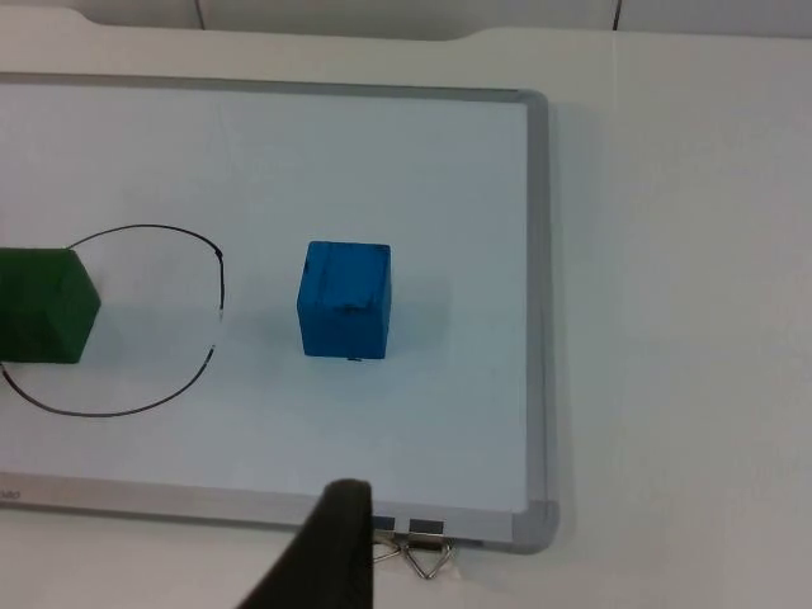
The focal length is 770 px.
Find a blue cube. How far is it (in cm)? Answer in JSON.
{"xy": [345, 301], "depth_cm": 42.3}
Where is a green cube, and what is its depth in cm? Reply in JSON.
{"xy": [45, 306], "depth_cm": 42.8}
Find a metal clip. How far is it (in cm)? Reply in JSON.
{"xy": [425, 550], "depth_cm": 39.0}
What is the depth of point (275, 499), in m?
0.406
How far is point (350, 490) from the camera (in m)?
0.113
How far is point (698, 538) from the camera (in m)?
0.390
